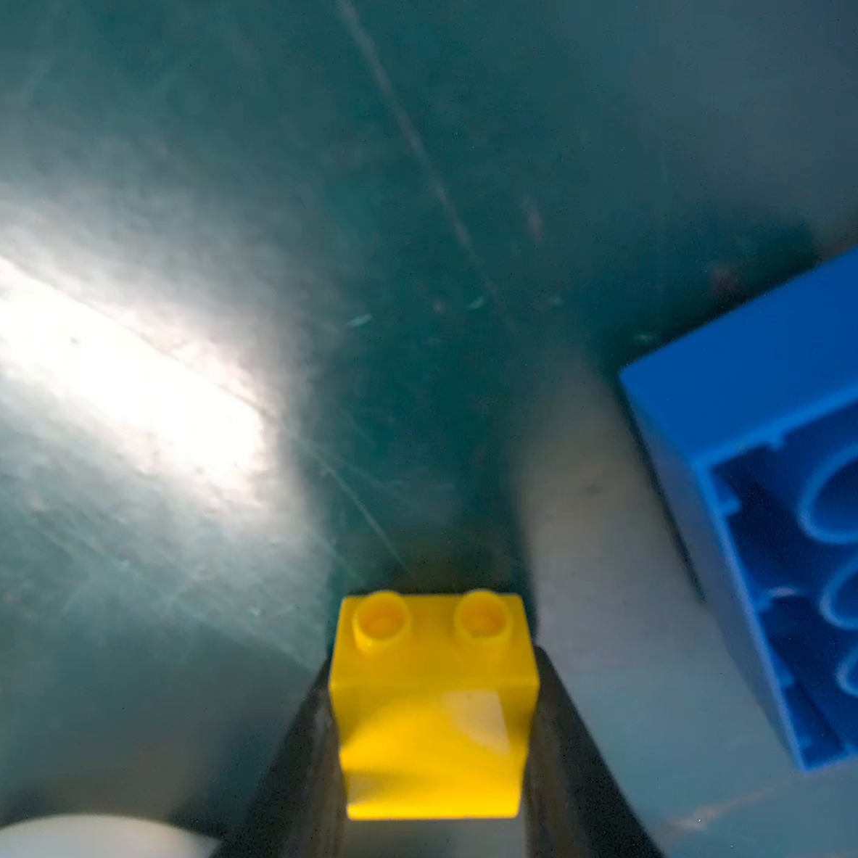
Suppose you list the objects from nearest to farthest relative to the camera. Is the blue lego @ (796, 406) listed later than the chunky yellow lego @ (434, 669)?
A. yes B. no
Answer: B
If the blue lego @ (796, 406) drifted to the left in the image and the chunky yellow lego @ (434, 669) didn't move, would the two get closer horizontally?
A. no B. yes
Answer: B
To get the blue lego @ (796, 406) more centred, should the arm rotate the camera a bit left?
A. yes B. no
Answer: B
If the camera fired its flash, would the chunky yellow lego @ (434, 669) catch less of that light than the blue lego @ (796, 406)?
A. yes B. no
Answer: A
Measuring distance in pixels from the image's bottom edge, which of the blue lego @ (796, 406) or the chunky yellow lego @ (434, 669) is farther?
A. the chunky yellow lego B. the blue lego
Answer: B
